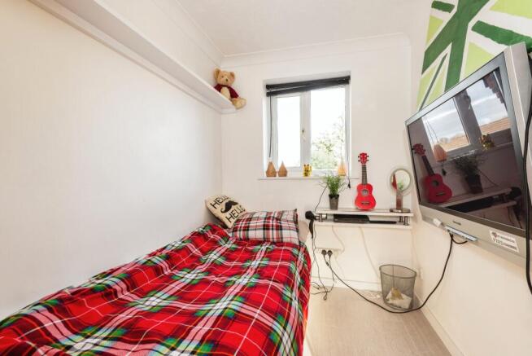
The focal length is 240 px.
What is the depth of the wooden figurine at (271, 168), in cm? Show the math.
Opposite edges: (270, 160), (270, 177)
Real size ≈ 17.6 cm
Size in pixels = 177 − 160 = 17 px
Depth = focal length × real size ÷ size in pixels = 240 × 17.6 ÷ 17 = 248.5 cm
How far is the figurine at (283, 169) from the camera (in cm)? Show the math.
Opposite edges: (283, 162), (282, 177)
Real size ≈ 15.7 cm
Size in pixels = √((283 − 282)² + (177 − 162)²) = 15 px
Depth = focal length × real size ÷ size in pixels = 240 × 15.7 ÷ 15 = 251.2 cm
